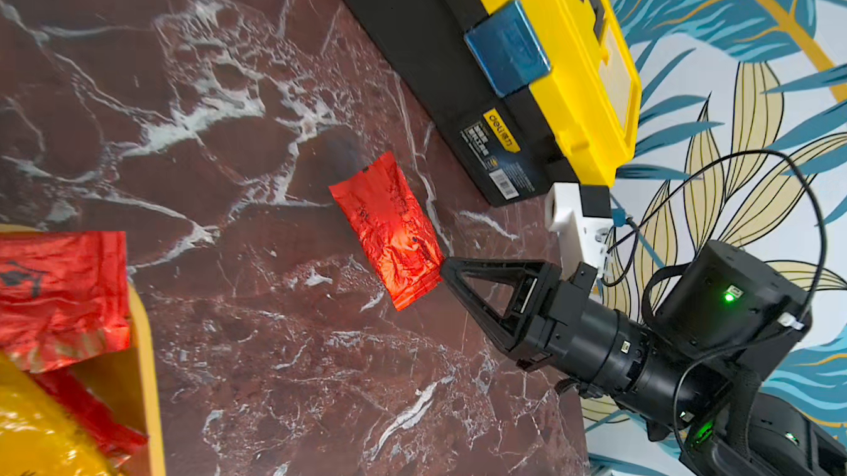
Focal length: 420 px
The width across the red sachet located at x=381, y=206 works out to 52 millimeters.
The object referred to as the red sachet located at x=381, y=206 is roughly 99 millimeters long.
